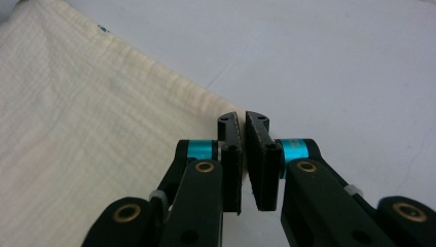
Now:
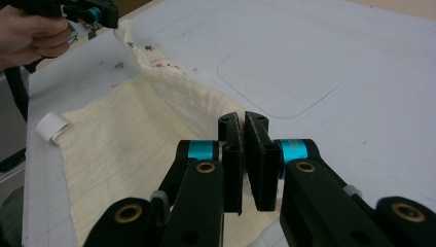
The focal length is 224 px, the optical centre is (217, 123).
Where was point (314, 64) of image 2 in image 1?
[187, 48]
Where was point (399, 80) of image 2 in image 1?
[286, 64]
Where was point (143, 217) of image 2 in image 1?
on the gripper
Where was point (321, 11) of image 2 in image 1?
out of view
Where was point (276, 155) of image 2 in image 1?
on the gripper
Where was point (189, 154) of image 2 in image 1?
on the gripper
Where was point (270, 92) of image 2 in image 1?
[129, 98]
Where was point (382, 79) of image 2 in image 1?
[267, 64]
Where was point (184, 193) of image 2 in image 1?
on the gripper
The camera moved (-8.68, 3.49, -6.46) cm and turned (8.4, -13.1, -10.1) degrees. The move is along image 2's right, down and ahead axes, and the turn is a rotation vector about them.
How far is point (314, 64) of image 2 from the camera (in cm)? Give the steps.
In image 1: (187, 48)
Lens distortion: small
Corrected for the turn = (187, 48) rotated by (-8.4, 13.1, 10.1) degrees = (249, 83)
Disparity in x = 249 − 314 = -65 px
Pixels from centre = 249 − 217 = 32 px
Depth = (focal length × move right − pixels from centre × move ahead) / disparity = (224 × (-8.68) − 32 × (-6.46)) / (-65) = (-1944.32 − (-206.72)) / (-65) = -1737.6 / (-65) = 26.7 cm
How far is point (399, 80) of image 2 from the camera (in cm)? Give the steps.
In image 1: (286, 64)
Lens distortion: small
Corrected for the turn = (286, 64) rotated by (-8.4, 13.1, 10.1) degrees = (352, 112)
Disparity in x = 352 − 399 = -47 px
Pixels from centre = 352 − 217 = 135 px
Depth = (focal length × move right − pixels from centre × move ahead) / disparity = (224 × (-8.68) − 135 × (-6.46)) / (-47) = (-1944.32 − (-872.1)) / (-47) = -1072.22 / (-47) = 22.8 cm
